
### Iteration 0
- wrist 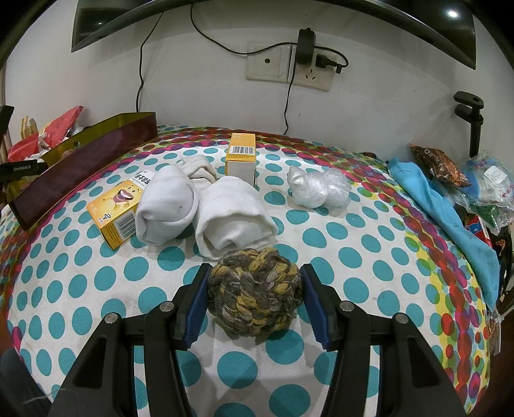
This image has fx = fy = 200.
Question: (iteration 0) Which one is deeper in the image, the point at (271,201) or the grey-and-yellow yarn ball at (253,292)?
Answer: The point at (271,201) is farther.

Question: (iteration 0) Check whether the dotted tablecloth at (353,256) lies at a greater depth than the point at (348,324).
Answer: Yes


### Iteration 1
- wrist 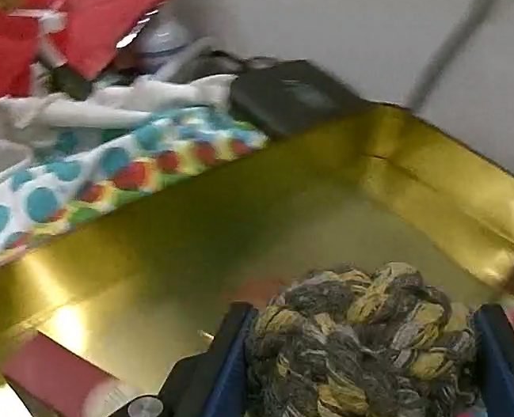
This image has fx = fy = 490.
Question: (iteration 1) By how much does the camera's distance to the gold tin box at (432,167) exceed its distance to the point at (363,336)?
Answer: The gap is 25.1 centimeters.


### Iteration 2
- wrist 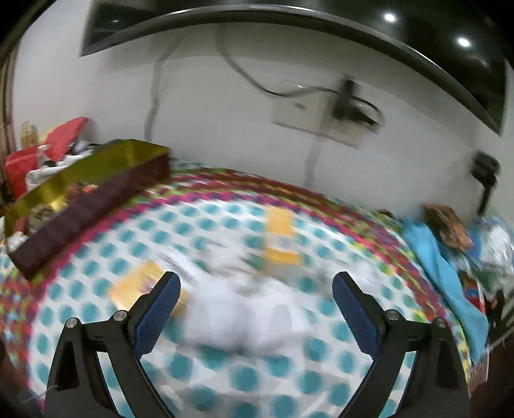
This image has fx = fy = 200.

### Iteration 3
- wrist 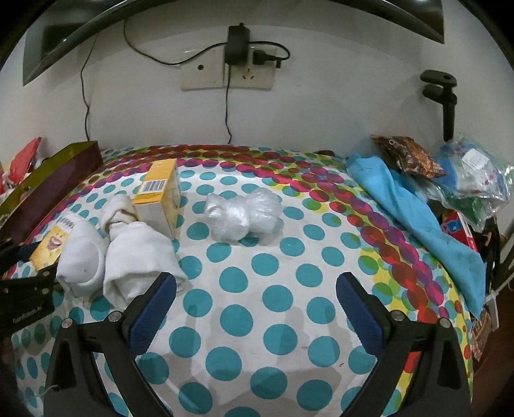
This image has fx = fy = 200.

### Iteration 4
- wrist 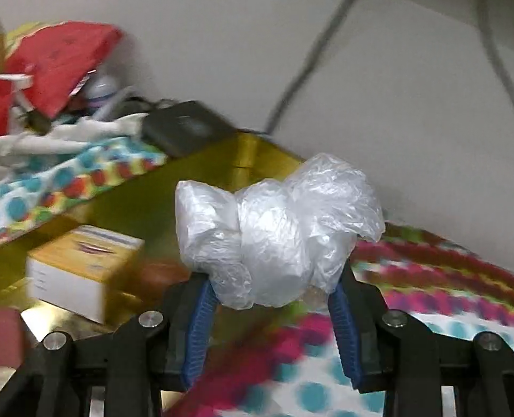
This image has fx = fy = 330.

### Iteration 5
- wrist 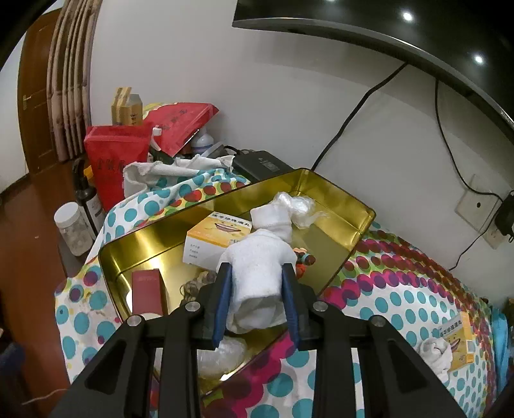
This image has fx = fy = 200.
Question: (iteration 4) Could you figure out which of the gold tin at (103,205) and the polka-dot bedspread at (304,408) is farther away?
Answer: Looks like the gold tin.

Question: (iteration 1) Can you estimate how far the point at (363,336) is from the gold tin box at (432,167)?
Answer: Just about 27.9 centimeters.

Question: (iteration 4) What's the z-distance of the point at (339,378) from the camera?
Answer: That's 22.2 centimeters.

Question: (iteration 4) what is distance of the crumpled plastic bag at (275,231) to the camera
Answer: It's about 9.9 centimeters away.

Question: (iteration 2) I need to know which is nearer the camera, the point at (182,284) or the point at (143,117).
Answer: The point at (182,284) is closer.

